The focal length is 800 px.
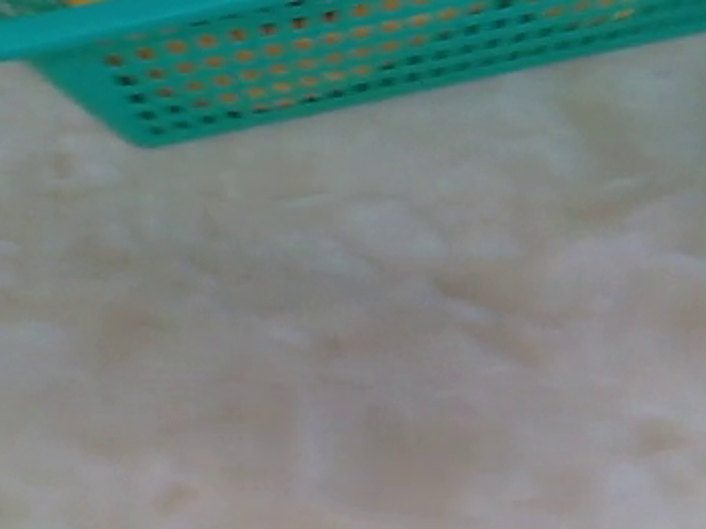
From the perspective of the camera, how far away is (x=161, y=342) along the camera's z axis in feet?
1.012

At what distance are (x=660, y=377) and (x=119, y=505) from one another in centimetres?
20.1

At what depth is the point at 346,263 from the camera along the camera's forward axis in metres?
0.319

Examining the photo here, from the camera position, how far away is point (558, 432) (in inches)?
11.03

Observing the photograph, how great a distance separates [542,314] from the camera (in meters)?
0.302

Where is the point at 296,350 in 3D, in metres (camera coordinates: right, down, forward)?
(-0.021, 0.033, 0.303)

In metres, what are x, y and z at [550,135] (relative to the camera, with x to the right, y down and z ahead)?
(0.083, -0.054, 0.341)

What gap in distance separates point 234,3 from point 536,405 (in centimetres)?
16.8

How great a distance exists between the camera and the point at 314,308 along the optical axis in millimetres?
311

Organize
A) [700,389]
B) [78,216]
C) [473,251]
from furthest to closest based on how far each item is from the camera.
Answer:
[78,216] > [473,251] > [700,389]

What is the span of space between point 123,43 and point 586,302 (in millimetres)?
187

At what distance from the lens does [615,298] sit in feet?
0.995

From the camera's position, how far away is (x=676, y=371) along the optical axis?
0.943 ft

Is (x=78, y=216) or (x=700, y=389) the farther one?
(x=78, y=216)

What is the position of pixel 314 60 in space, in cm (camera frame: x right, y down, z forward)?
(-1.4, -7.4, 30.4)

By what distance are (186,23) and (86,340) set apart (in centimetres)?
13.2

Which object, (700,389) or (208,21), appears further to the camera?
(700,389)

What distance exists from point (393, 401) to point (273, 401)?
44mm

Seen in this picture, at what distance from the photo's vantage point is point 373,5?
0.900 feet

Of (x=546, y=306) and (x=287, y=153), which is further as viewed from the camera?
(x=287, y=153)

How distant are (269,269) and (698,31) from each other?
21.4 centimetres

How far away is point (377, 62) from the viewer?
31.8cm

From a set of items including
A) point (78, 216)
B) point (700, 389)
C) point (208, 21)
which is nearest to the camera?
point (208, 21)
